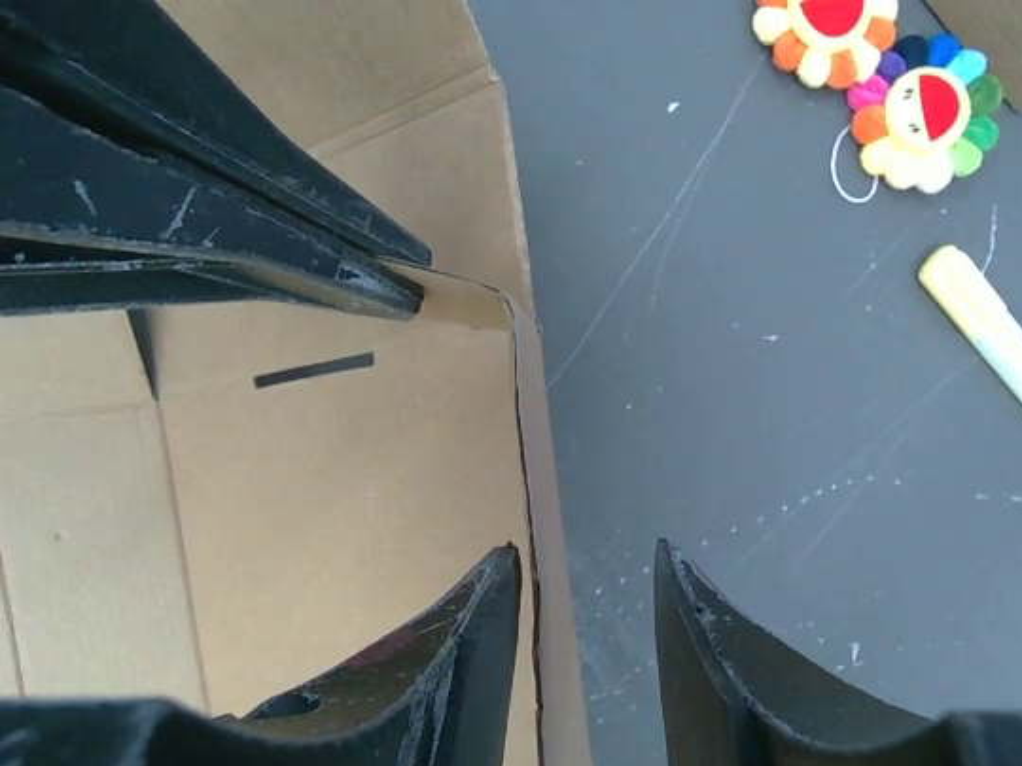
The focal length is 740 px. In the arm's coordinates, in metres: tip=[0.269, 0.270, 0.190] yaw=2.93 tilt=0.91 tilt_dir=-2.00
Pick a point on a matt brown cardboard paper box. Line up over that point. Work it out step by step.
Matt brown cardboard paper box: pixel (212, 534)
Spot straight below the gripper: (482, 509)
Gap right in the image ≈ -0.100 m
Gap up in the image ≈ -0.006 m
Image right, in the arm's axes = (cos(yaw), sin(yaw)) = (cos(2.93), sin(2.93)) = (-0.978, 0.210)
Image up, in the arm's axes = (-sin(yaw), cos(yaw)) = (-0.210, -0.978)
Move = gap right × image right + gap up × image up = -0.100 × (-0.978, 0.210) + (-0.006) × (-0.210, -0.978) = (0.099, -0.015) m
Target = tip + move = (0.269, 0.270) + (0.099, -0.015) = (0.368, 0.255) m
Length of the move = √(0.099² + (-0.015)²) = 0.100 m
Already lined up (within 0.02 m)? 0.100 ≥ 0.02, so no
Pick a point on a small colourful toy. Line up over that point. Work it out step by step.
Small colourful toy: pixel (922, 127)
Spot straight below the gripper: (482, 509)
Gap right in the image ≈ 0.199 m
Gap up in the image ≈ 0.178 m
Image right, in the arm's axes = (cos(yaw), sin(yaw)) = (cos(2.93), sin(2.93)) = (-0.978, 0.210)
Image up, in the arm's axes = (-sin(yaw), cos(yaw)) = (-0.210, -0.978)
Move = gap right × image right + gap up × image up = 0.199 × (-0.978, 0.210) + 0.178 × (-0.210, -0.978) = (-0.232, -0.132) m
Target = tip + move = (0.269, 0.270) + (-0.232, -0.132) = (0.037, 0.138) m
Length of the move = √((-0.232)² + (-0.132)²) = 0.267 m
Already lined up (within 0.02 m)? 0.267 ≥ 0.02, so no
